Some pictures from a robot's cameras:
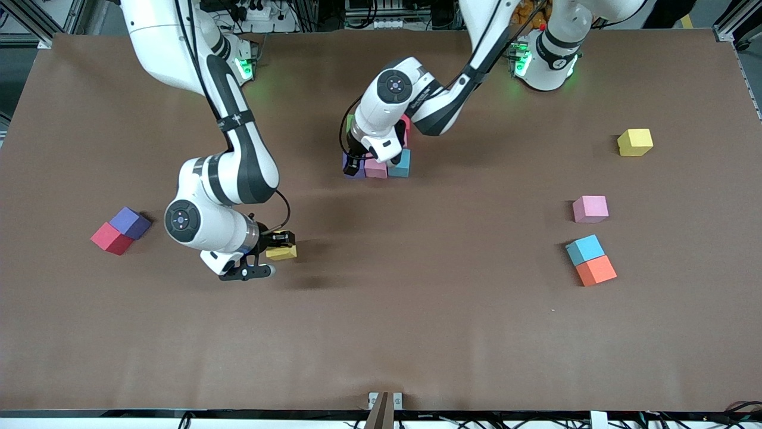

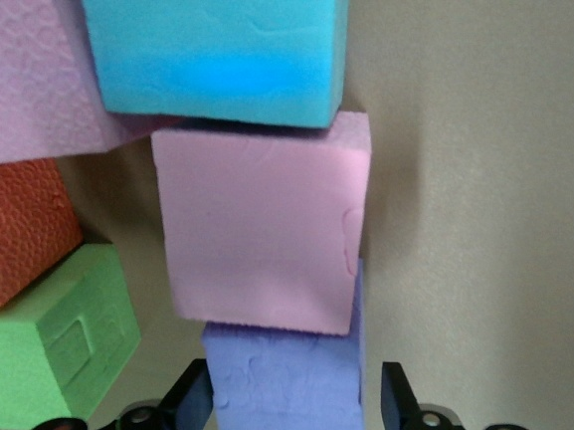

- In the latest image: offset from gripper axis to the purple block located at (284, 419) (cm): left by 0.4, then down by 0.5
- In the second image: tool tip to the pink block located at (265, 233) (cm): 8.3
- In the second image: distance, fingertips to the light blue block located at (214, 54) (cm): 13.1
